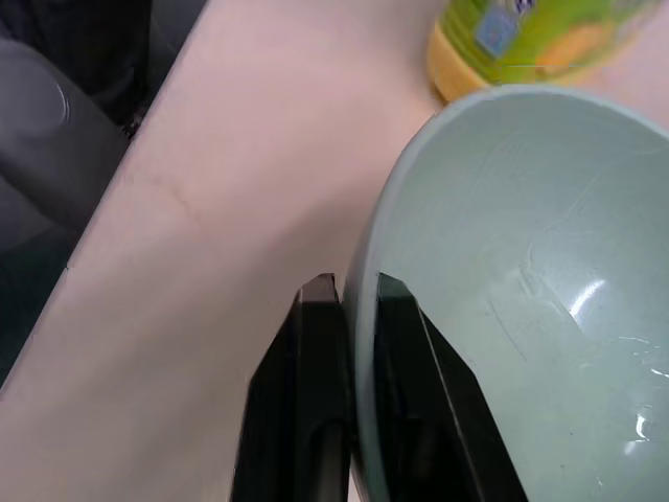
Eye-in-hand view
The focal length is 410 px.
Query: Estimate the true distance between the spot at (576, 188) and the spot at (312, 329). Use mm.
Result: about 113 millimeters
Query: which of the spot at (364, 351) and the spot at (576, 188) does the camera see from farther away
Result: the spot at (576, 188)
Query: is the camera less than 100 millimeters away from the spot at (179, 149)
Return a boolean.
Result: false
